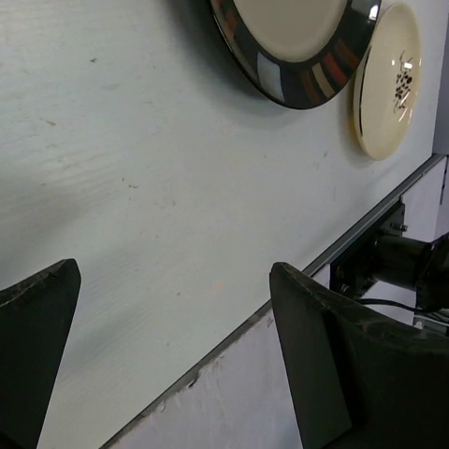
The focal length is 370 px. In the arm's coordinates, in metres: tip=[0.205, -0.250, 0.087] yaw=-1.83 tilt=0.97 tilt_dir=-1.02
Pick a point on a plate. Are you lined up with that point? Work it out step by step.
Plate: pixel (299, 49)
Where the gripper would land if lowered straight down: (87, 237)
Gap right in the image ~ 0.172 m
Gap up in the image ~ 0.114 m
Image right, in the arm's axes = (cos(yaw), sin(yaw)) = (cos(-1.83), sin(-1.83)) = (-0.256, -0.967)
Image up, in the arm's axes = (-sin(yaw), cos(yaw)) = (0.967, -0.256)
Move = gap right * image right + gap up * image up = 0.172 * (-0.256, -0.967) + 0.114 * (0.967, -0.256) = (0.066, -0.196) m
Goal = tip + move = (0.205, -0.250) + (0.066, -0.196) = (0.271, -0.446) m
Length of the move = sqrt(0.066**2 + (-0.196)**2) = 0.207 m
Lined up (within 0.02 m)? 0.207 >= 0.02, so no
